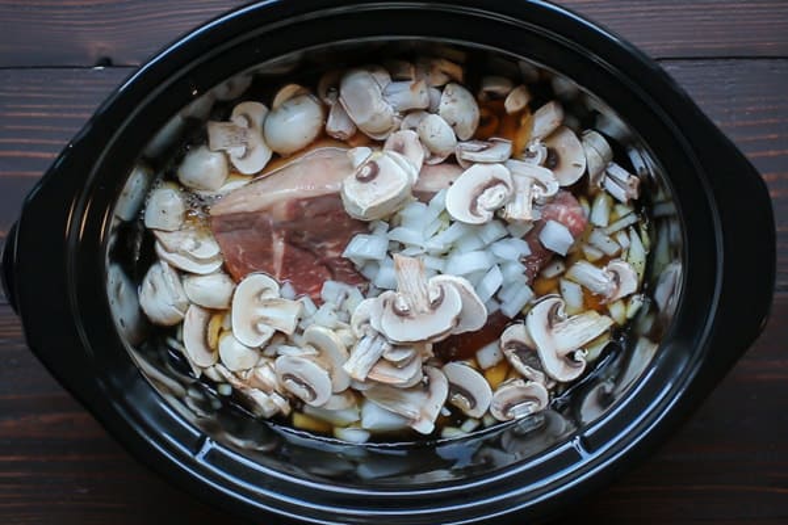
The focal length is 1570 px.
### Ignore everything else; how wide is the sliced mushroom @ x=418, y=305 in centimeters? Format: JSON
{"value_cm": 4.5}

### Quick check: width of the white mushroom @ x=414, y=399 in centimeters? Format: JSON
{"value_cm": 3.8}

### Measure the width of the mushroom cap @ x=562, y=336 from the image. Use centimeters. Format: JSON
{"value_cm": 4.2}

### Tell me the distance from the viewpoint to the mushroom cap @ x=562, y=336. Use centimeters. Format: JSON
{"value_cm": 76.7}

